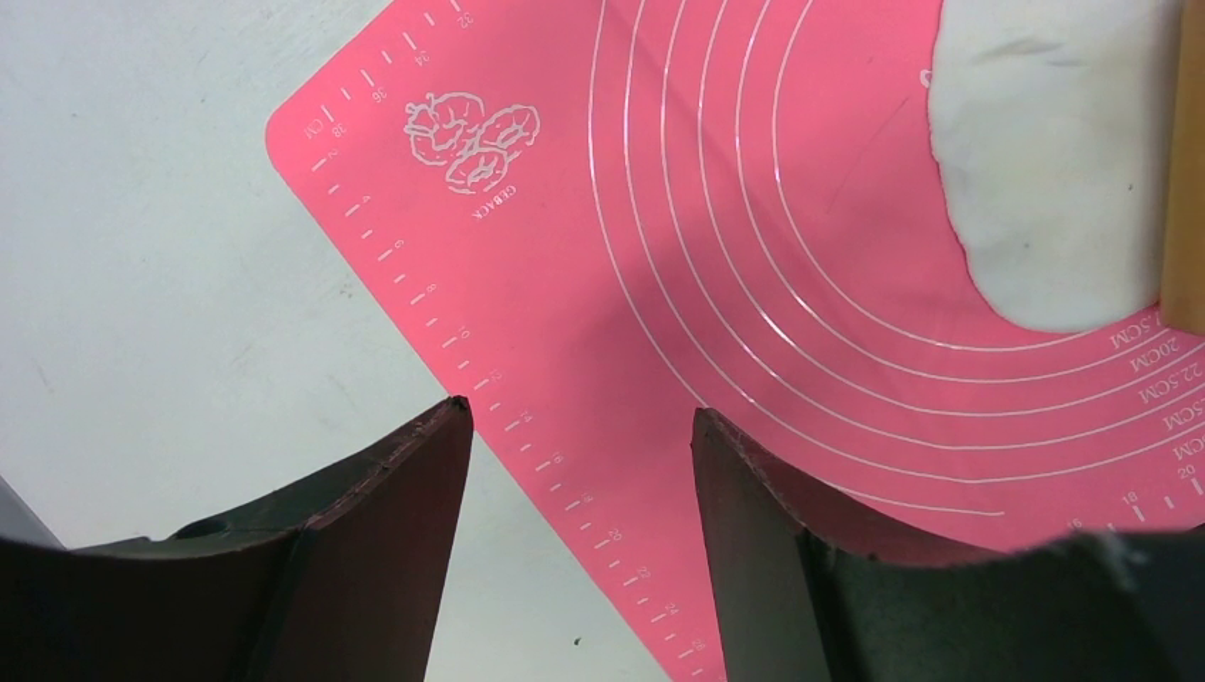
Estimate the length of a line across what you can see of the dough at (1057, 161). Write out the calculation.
Real span ≈ 6.7 cm
Opposite edges: (933, 151), (1166, 170)
Apparent span = √((1166 - 933)² + (170 - 151)²) = 234 px
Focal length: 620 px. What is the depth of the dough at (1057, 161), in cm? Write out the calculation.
Distance = focal length × real span / apparent span = 620 × 6.7 / 234 = 17.8 cm
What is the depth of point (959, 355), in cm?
20.6
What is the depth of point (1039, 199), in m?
0.191
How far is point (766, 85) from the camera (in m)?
0.194
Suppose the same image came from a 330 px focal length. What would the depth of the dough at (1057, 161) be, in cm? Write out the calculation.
Distance = focal length × real span / apparent span = 330 × 6.7 / 234 = 9.4 cm
